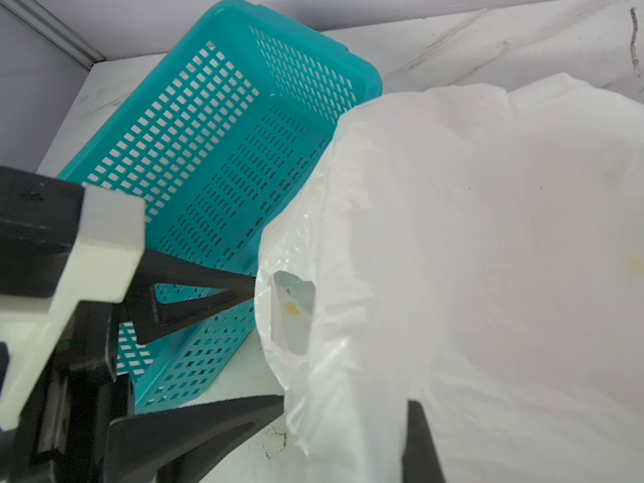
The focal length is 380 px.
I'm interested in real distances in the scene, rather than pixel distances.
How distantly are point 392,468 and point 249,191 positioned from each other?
401 mm

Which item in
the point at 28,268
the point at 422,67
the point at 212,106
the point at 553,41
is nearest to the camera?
the point at 28,268

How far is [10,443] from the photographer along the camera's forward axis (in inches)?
7.44

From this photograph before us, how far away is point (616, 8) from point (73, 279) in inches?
18.07

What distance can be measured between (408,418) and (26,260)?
0.404 feet

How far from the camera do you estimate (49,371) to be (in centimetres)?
19.5

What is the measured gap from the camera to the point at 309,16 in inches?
19.65

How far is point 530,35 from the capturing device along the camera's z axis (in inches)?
13.46

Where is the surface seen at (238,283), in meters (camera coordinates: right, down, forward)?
(-0.050, 0.023, 0.259)

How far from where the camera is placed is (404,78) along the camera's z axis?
401mm

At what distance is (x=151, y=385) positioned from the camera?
0.959 ft

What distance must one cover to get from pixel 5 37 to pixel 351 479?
846 millimetres

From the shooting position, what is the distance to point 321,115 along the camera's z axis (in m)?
0.419

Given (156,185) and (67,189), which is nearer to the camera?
(67,189)

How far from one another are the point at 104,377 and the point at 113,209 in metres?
0.088

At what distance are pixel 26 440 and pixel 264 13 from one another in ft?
1.150

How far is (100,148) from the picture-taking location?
434mm

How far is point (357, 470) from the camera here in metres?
0.076

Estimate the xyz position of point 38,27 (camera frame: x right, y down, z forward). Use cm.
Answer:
(-45.3, -33.2, 69.1)

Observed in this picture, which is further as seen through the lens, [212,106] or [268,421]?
[212,106]

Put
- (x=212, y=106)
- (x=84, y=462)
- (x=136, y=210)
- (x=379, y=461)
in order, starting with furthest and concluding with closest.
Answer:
(x=212, y=106) > (x=84, y=462) > (x=136, y=210) > (x=379, y=461)

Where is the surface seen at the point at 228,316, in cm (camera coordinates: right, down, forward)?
(-7.0, 5.5, 33.0)

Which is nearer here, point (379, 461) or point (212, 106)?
point (379, 461)
